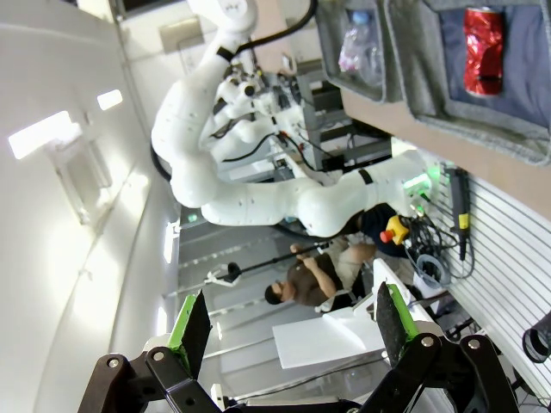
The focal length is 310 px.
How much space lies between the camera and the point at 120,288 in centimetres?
259.5

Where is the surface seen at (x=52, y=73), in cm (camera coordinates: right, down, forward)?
(-203.8, -129.6, 215.6)

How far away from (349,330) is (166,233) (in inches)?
157.17

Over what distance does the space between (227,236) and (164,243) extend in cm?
95.8

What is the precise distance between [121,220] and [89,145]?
87.7 cm

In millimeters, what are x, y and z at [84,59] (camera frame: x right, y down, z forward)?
(-2260, -1850, 2945)

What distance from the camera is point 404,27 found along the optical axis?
0.414 meters

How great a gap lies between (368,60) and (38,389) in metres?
2.074

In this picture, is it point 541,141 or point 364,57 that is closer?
point 541,141

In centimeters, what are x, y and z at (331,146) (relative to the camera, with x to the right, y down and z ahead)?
(45.5, -53.5, 240.9)

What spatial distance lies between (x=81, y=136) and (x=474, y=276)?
10.360 feet

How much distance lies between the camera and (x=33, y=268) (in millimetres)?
1514

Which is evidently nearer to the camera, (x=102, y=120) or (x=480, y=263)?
(x=480, y=263)

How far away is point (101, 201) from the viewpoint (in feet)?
8.918

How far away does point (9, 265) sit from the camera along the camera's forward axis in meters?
1.305

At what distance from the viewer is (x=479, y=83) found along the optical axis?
0.333m

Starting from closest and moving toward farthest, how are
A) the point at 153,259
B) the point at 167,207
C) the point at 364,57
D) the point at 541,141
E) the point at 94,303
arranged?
the point at 541,141
the point at 364,57
the point at 94,303
the point at 153,259
the point at 167,207

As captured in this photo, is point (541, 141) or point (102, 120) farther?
point (102, 120)

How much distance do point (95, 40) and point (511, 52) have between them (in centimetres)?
466.5

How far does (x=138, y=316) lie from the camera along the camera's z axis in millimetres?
2755

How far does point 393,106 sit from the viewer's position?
65.0 cm

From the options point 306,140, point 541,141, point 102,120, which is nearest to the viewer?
point 541,141

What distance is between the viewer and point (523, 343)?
438 mm
